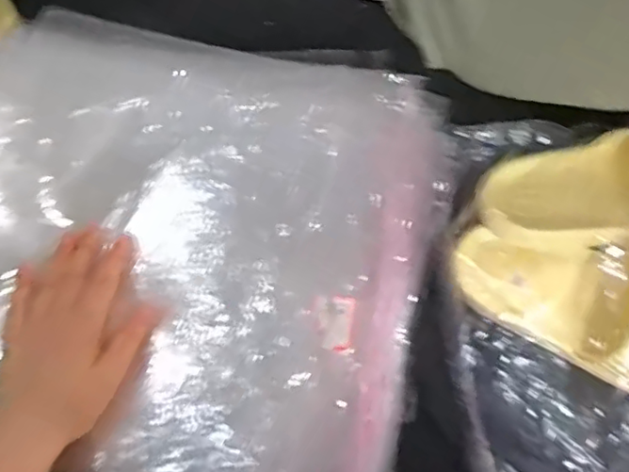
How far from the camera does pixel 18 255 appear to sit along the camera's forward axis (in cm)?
52.3

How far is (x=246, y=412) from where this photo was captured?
439mm

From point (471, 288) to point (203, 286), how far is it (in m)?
0.210

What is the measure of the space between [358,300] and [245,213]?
113 mm

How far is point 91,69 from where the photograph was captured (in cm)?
53.5

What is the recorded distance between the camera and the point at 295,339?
44.2cm

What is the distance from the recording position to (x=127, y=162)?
1.718 feet

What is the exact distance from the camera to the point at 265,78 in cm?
52.4

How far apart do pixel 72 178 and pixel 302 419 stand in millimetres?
278

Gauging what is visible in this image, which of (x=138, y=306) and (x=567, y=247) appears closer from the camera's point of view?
(x=567, y=247)

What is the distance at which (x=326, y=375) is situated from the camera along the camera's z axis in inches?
16.83

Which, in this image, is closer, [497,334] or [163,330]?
[497,334]

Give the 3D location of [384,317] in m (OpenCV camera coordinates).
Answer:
(0.054, 0.058, 0.448)

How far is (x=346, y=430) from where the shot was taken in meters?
0.414

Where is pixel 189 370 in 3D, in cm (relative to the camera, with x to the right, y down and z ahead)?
(-8.6, 9.3, 46.4)

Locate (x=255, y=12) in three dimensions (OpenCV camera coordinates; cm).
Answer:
(-6.1, -23.6, 61.7)

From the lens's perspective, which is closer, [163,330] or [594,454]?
[594,454]

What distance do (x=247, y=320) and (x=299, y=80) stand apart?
0.206 meters

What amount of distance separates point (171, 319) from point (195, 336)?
0.083 feet

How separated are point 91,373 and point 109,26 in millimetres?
308

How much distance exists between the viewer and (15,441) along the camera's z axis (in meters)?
0.473
